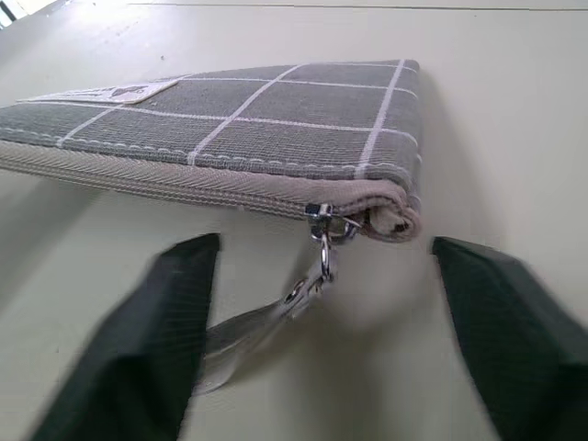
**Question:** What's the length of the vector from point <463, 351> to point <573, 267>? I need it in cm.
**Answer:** The estimated distance from point <573, 267> to point <463, 351> is 5.5 cm.

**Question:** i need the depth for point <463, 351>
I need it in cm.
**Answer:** The estimated depth of point <463, 351> from the camera is 8.2 cm.

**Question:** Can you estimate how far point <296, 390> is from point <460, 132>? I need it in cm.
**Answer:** As the crow flies, point <460, 132> to point <296, 390> is 12.1 cm.

